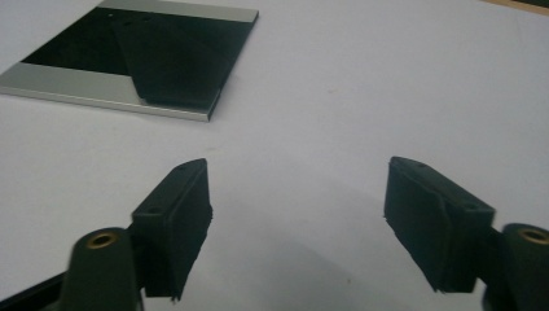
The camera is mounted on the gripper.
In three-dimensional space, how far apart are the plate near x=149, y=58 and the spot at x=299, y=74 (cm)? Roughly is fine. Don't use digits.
Twelve centimetres

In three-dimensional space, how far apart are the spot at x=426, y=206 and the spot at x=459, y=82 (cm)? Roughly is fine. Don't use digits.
Nineteen centimetres

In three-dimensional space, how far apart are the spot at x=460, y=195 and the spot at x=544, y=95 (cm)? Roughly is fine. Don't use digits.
Twenty-two centimetres

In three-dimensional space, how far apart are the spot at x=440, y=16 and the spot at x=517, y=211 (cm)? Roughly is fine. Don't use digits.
Twenty-three centimetres

